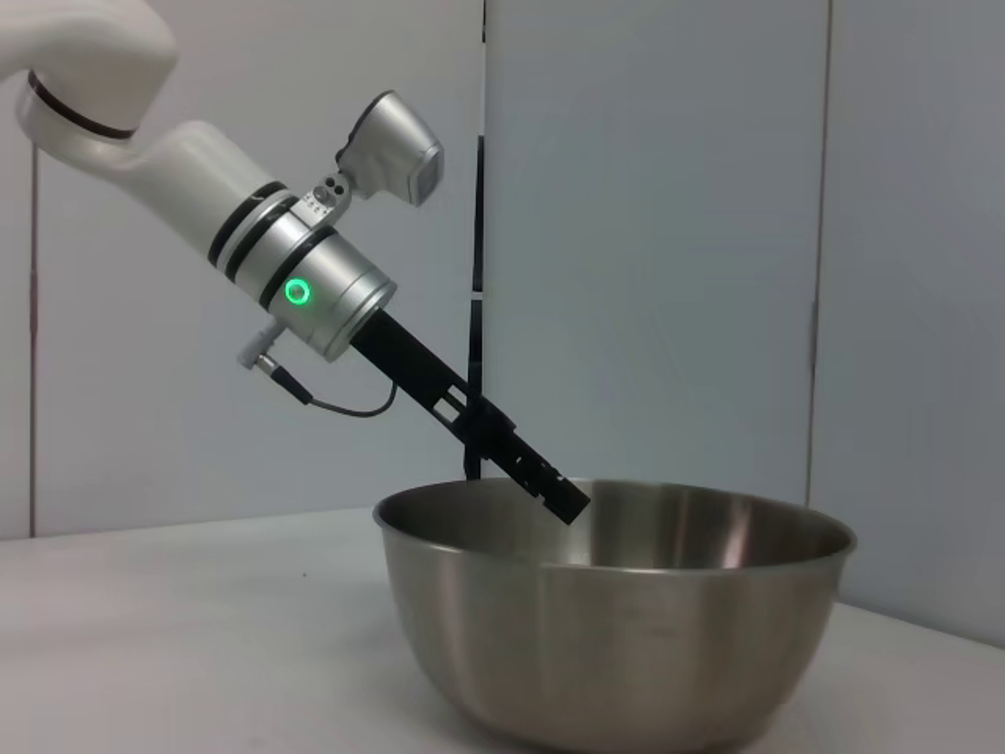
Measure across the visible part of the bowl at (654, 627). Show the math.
Actual span ≈ 18.7 cm
Edges: (399, 614), (826, 620)
Span in pixels = √((826 - 399)² + (620 - 614)²) = 427 px
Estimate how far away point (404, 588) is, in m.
0.427
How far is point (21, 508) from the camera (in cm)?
80.0
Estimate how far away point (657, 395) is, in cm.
81.2
